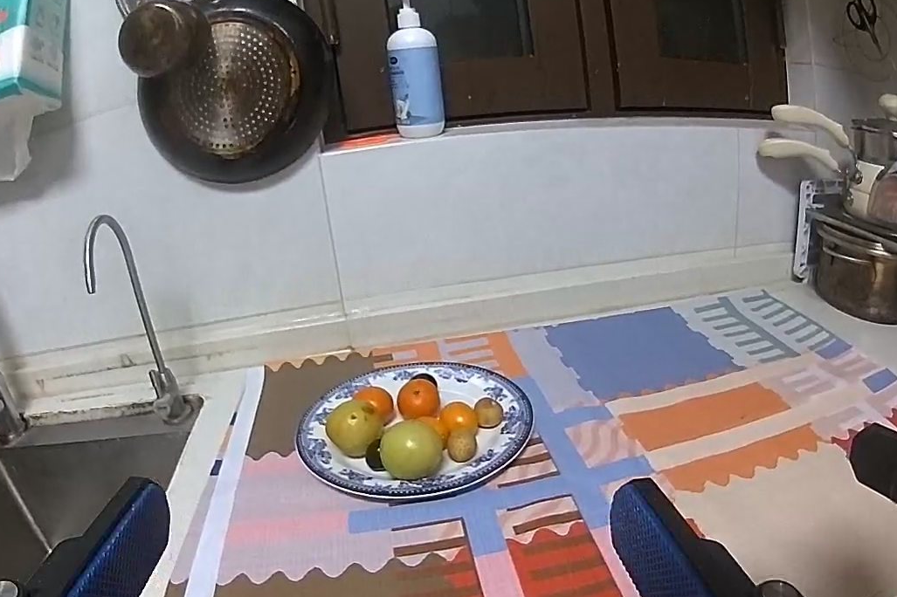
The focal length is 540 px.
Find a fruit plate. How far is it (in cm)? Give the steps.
Location: (461, 380)
Edges: (298, 431), (531, 431)
Size in pixels = 531 - 298 = 233 px
Physical size ≈ 21.4 cm
Distance = focal length * physical size / size in pixels = 540 * 21.4 / 233 = 49.6 cm
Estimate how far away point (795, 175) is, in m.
0.64
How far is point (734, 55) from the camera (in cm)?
62.6
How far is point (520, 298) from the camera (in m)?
0.66
